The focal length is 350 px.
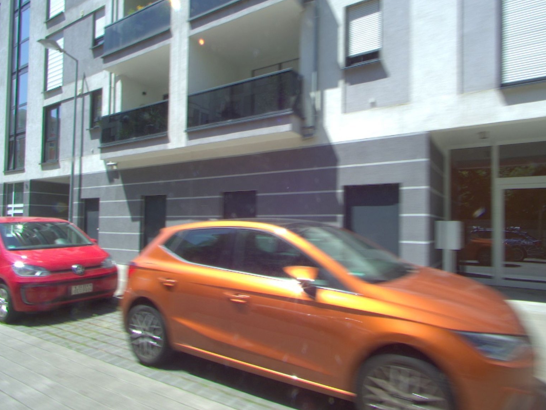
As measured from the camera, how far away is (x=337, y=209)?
7416mm

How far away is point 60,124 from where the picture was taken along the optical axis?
14.6 m

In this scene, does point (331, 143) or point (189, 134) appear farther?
point (189, 134)

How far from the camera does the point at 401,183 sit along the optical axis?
22.1 ft

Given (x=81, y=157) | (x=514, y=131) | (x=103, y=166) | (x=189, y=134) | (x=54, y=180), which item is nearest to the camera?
(x=514, y=131)

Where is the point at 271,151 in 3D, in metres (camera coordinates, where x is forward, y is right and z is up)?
(8.47, -0.03, 1.23)

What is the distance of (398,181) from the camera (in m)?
6.75

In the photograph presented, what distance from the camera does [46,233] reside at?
671cm

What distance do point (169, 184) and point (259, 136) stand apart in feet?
12.4

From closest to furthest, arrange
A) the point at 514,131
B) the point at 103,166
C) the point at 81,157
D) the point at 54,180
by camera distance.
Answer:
1. the point at 514,131
2. the point at 103,166
3. the point at 81,157
4. the point at 54,180

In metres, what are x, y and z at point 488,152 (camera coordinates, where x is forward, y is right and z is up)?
(9.14, 5.78, 1.36)

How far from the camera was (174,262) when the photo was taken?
11.4ft

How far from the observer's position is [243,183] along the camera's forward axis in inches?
351

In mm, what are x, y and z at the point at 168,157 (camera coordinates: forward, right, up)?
(10544, -3079, 1360)

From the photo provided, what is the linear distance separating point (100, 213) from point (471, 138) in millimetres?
11478

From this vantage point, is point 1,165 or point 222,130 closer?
point 222,130

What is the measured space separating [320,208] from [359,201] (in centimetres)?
88

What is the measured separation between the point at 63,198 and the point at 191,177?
9.76m

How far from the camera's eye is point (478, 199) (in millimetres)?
11043

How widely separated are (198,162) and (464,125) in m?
6.59

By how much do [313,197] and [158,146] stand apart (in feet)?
15.9

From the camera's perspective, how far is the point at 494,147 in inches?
316

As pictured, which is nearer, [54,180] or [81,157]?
[81,157]
